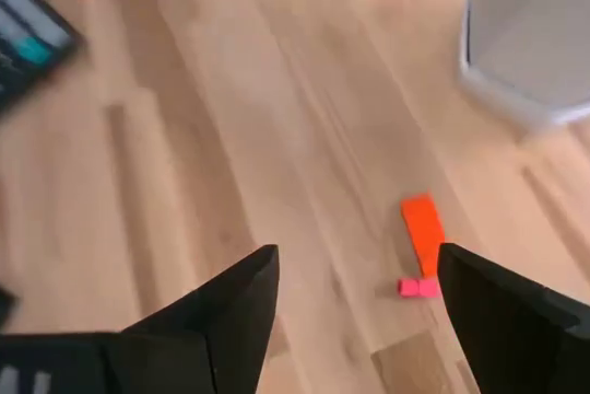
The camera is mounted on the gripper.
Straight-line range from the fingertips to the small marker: 127 millimeters.
